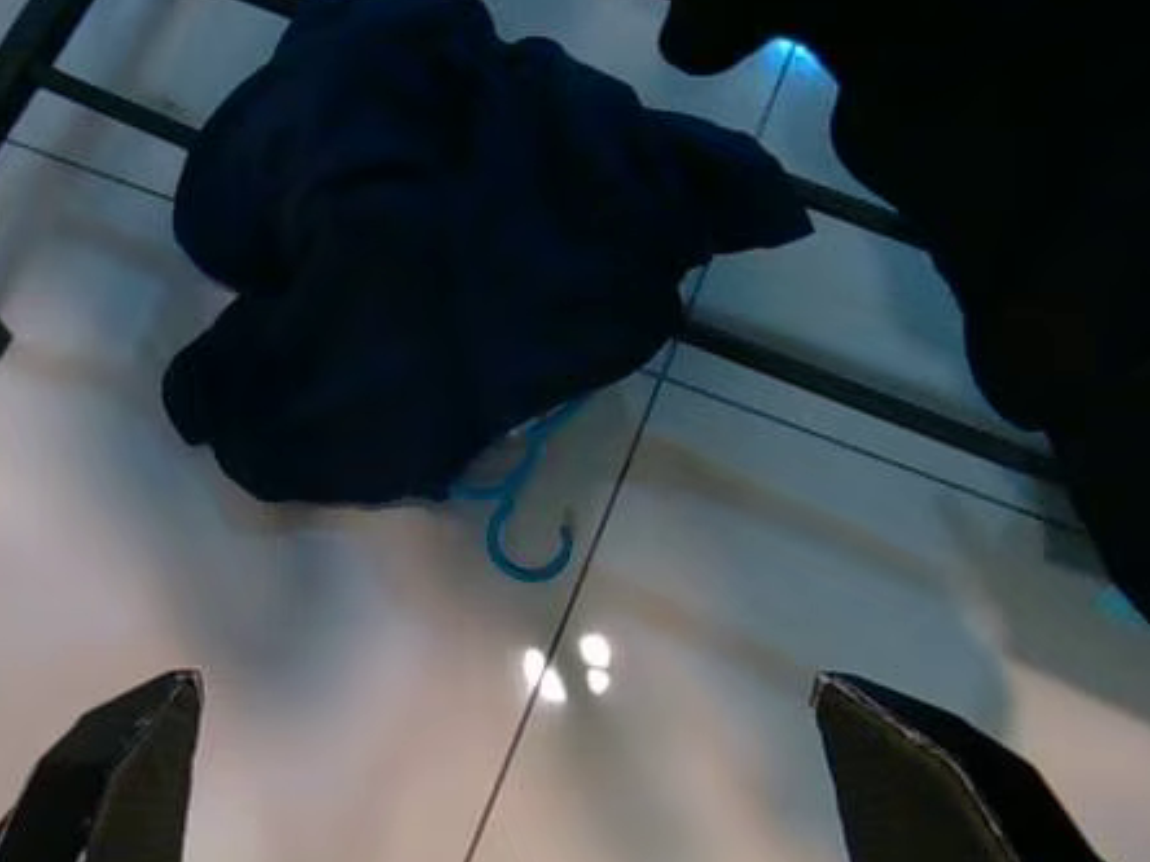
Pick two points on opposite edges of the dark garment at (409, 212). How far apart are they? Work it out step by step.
Physical size ≈ 28.8 cm
Opposite edges: (277, 49), (560, 400)
Size in the image = √((560 − 277)² + (400 − 49)²) = 451 px
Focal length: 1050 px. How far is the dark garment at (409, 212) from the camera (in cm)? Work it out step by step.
Depth = focal length × physical size ÷ size in the image = 1050 × 28.8 ÷ 451 = 67.1 cm
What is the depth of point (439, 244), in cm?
64.6
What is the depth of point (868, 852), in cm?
10.1
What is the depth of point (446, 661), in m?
0.706
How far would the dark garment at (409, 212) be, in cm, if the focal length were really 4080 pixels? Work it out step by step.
Depth = focal length × physical size ÷ size in the image = 4080 × 28.8 ÷ 451 = 260.5 cm
